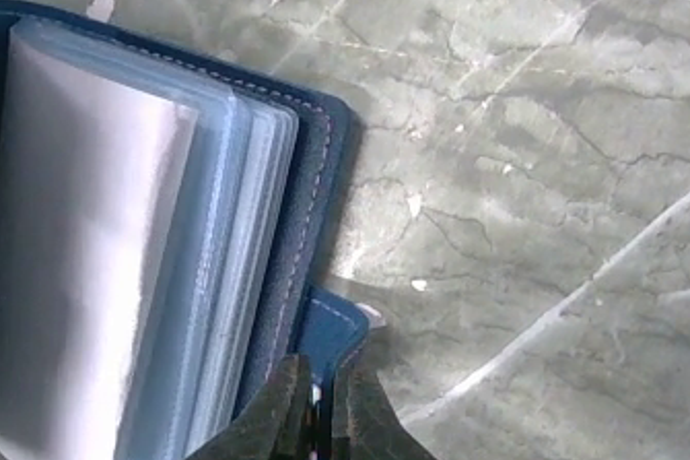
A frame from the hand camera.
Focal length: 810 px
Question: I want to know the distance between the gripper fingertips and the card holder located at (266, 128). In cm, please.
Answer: 5 cm

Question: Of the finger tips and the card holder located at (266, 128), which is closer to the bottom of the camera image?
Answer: the finger tips

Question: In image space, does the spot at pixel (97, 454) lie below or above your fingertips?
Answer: below

